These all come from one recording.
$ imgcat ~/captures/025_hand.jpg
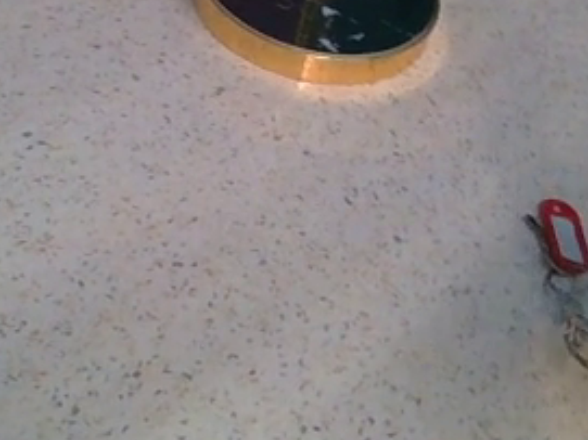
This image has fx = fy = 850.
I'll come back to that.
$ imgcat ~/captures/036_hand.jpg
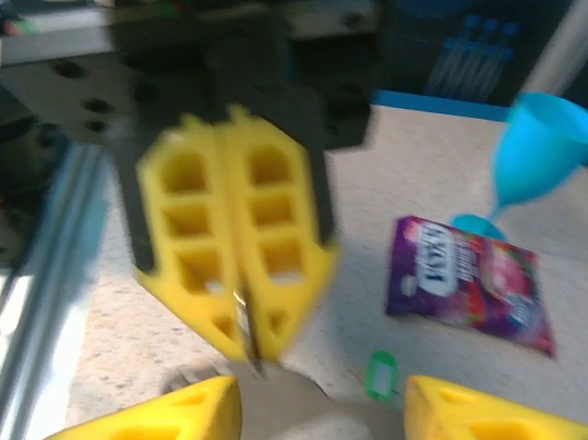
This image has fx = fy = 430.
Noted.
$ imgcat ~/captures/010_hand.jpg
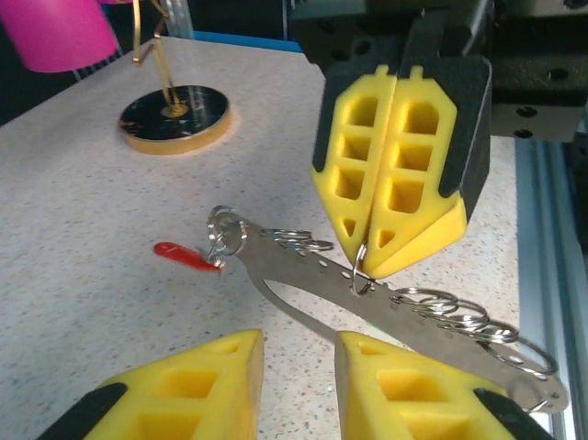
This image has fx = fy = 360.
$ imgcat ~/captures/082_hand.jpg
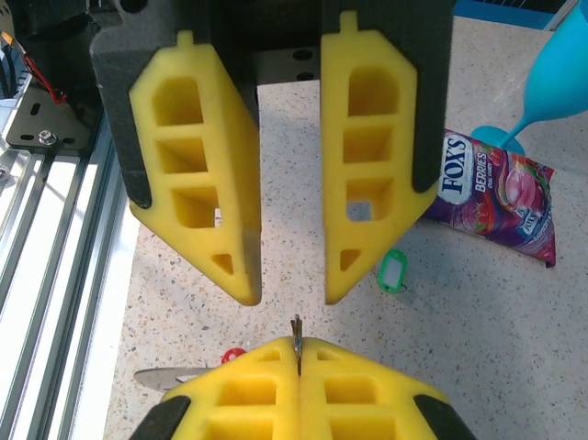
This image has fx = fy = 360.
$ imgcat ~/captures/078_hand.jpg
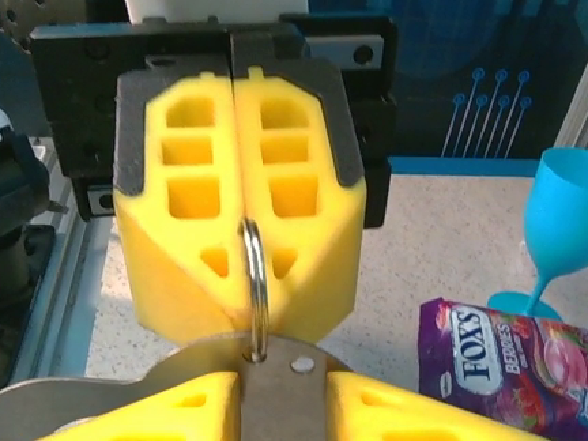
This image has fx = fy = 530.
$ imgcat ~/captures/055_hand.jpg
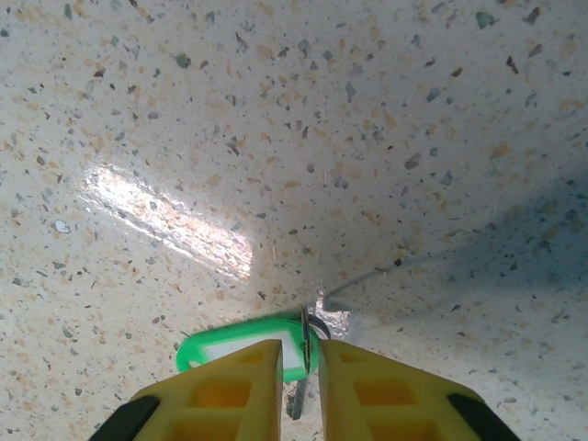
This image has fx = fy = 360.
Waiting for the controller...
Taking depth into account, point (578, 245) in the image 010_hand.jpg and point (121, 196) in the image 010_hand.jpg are 483 mm apart.
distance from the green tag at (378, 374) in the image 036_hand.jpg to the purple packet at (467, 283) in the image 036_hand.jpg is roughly 129 mm
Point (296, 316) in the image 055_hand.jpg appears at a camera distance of 109 mm.
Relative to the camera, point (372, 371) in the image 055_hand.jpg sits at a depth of 72 mm.
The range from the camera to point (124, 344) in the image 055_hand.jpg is 120 mm.
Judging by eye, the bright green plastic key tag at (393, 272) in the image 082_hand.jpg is 335 mm from the camera.
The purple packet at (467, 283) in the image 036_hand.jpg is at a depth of 396 mm.
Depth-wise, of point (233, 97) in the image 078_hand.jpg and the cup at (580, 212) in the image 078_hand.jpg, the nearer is point (233, 97) in the image 078_hand.jpg.
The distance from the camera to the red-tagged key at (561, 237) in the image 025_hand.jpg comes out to 451 mm.
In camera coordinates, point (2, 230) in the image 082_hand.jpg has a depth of 291 mm.
